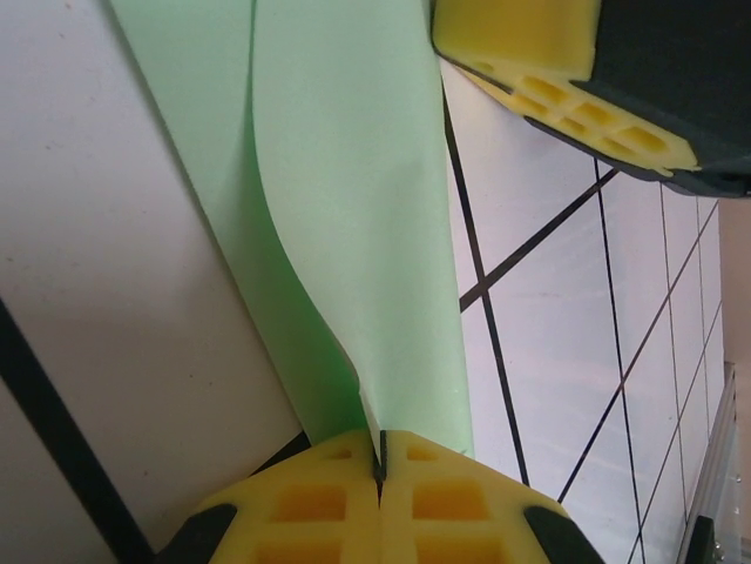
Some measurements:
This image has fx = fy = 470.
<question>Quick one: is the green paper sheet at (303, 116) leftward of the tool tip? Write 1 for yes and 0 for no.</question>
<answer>1</answer>
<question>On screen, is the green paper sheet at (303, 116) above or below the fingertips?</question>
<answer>above</answer>
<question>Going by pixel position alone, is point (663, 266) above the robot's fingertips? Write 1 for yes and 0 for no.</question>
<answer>1</answer>
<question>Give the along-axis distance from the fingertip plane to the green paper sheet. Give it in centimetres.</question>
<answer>1.8</answer>
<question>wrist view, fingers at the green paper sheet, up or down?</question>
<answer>up</answer>
